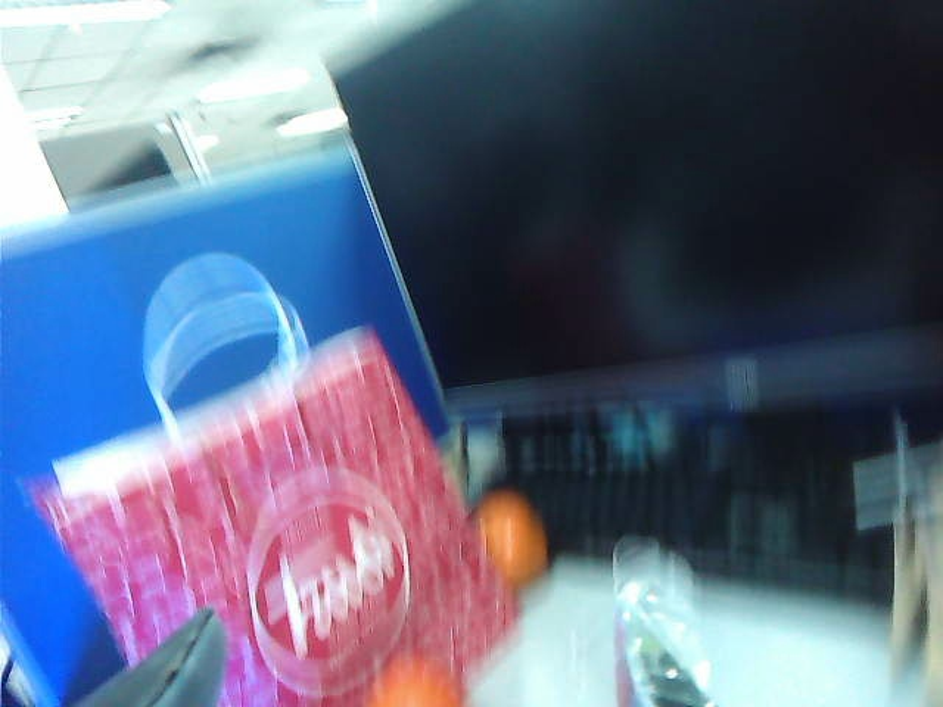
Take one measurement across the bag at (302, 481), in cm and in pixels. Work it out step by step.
Physical size ≈ 24.4 cm
Edge pixels: (94, 594), (419, 418)
Apparent size = √((419 - 94)² + (594 - 418)²) = 370 px
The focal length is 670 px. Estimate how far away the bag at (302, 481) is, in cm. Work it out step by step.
Distance from the camera = focal length × physical size / apparent size = 670 × 24.4 / 370 = 44.2 cm
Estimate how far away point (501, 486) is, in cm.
75.5
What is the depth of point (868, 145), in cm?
44.0
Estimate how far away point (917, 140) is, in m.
0.426
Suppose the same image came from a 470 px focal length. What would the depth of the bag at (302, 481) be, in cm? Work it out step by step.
Distance from the camera = focal length × physical size / apparent size = 470 × 24.4 / 370 = 31.0 cm
